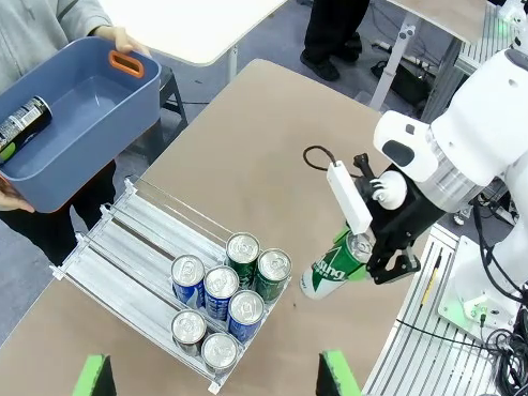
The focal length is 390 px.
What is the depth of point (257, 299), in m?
0.548
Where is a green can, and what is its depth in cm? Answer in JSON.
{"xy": [273, 272], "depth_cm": 56.3}
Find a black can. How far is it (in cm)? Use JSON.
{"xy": [30, 119], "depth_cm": 55.4}
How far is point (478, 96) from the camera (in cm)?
27.0
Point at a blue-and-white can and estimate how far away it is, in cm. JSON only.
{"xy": [187, 270], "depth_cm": 56.6}
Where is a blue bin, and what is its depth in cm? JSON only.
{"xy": [100, 92], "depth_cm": 65.6}
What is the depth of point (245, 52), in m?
2.377
